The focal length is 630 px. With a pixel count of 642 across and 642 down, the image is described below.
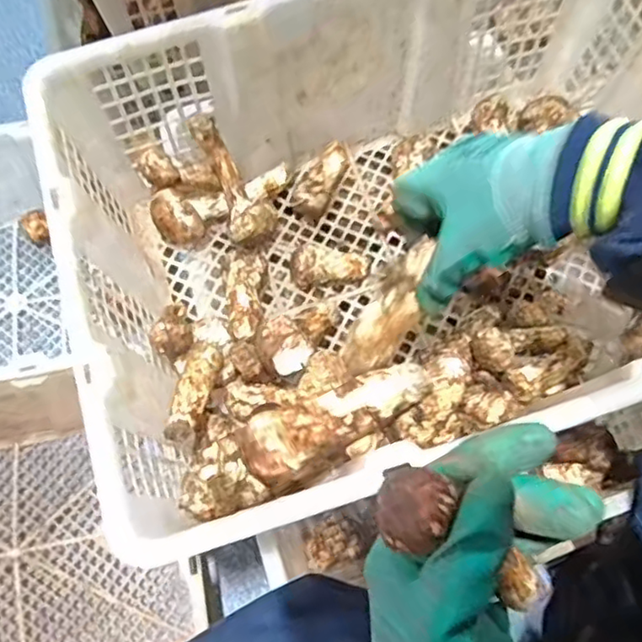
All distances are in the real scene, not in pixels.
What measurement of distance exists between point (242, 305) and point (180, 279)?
89mm

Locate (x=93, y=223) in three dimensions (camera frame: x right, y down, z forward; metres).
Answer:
(-0.156, -0.067, 0.431)

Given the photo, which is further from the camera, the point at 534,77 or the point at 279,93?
the point at 534,77

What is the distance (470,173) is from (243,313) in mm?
205

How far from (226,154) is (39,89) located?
5.91 inches

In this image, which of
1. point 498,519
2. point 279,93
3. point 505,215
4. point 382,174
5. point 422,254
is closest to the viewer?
point 498,519

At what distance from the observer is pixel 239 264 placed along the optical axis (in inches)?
20.22

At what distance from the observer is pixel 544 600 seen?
0.748m

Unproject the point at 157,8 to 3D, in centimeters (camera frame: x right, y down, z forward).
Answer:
(-13.7, -26.3, 53.4)

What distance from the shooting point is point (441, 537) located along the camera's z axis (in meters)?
0.262

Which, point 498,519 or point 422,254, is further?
point 422,254

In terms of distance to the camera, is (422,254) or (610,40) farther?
(610,40)

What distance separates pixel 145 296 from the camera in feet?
1.644

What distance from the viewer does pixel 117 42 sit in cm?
44.7

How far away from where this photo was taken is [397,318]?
1.418 ft

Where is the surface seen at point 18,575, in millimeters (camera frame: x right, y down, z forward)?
(-366, 307, 748)

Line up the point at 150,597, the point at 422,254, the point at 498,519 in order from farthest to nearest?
the point at 150,597, the point at 422,254, the point at 498,519

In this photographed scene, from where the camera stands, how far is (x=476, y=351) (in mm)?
487

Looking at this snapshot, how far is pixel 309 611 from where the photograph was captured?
1.203ft

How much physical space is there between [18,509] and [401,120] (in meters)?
0.646

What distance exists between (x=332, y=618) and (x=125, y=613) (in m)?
0.480

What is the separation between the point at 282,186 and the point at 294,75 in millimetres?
98

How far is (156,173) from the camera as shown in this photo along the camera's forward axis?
1.690ft
